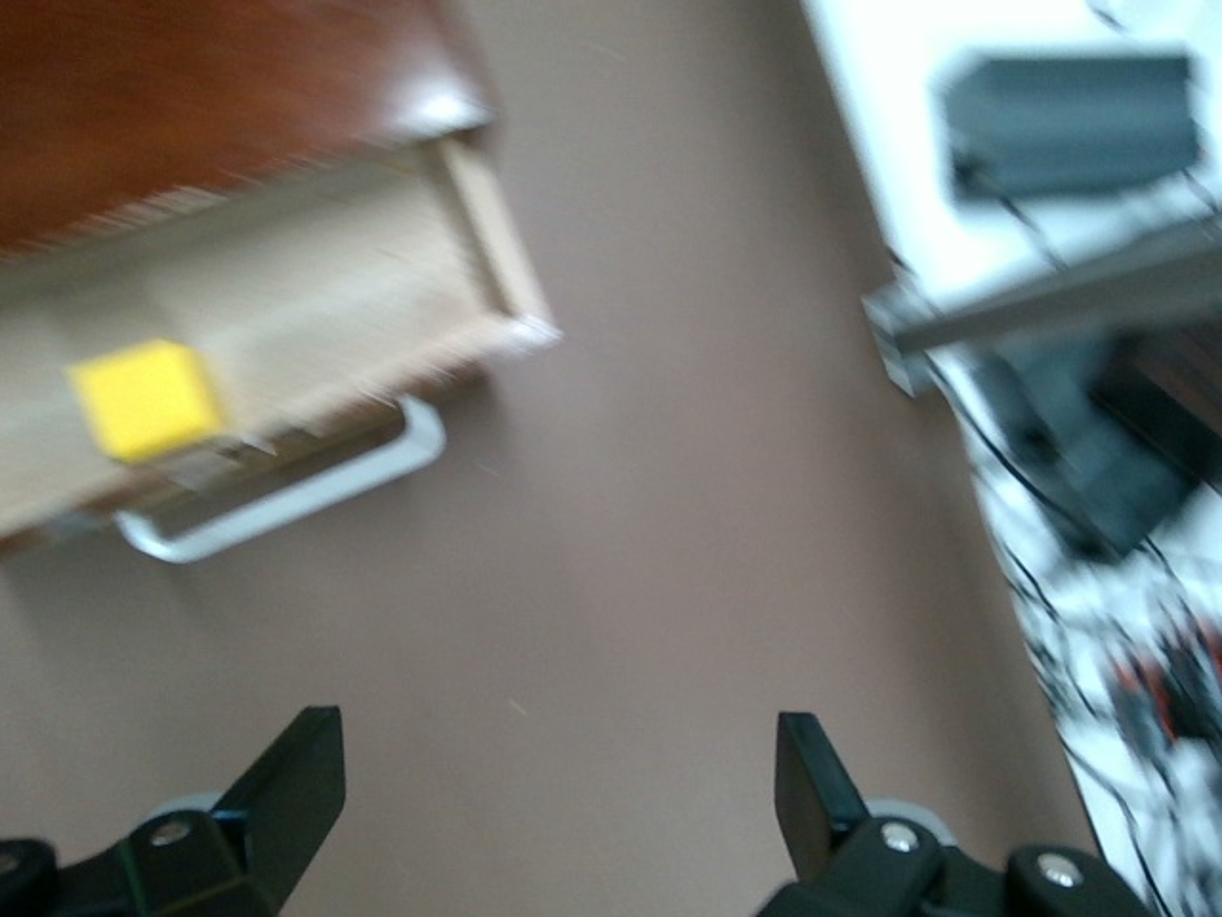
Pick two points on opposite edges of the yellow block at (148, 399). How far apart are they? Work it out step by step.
Actual size ≈ 5.5 cm
Endpoints: (130, 349), (168, 453)
Size in pixels = √((168 − 130)² + (453 − 349)²) = 111 px
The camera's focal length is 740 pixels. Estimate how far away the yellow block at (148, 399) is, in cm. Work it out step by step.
Depth = focal length × actual size / size in pixels = 740 × 5.5 / 111 = 36.7 cm
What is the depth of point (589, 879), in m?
0.60
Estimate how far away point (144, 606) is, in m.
0.52
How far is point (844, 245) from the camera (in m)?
0.66
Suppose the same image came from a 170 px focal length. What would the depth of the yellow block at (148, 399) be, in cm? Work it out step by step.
Depth = focal length × actual size / size in pixels = 170 × 5.5 / 111 = 8.4 cm
